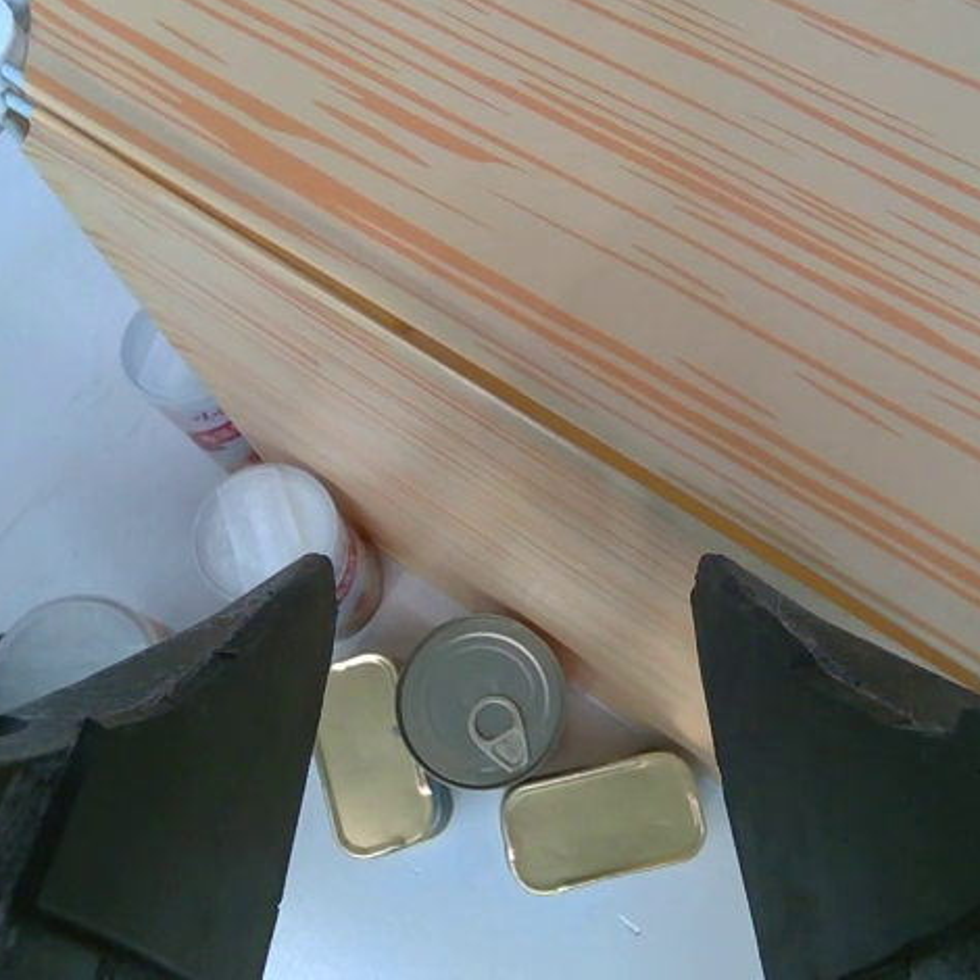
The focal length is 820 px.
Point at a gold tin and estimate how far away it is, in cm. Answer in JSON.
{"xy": [620, 818], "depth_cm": 38.7}
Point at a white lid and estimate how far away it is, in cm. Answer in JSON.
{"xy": [272, 516], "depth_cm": 36.7}
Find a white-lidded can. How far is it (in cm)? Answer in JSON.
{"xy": [155, 365], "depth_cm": 39.5}
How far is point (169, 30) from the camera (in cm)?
20.2
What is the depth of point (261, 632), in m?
0.105
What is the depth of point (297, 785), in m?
0.123
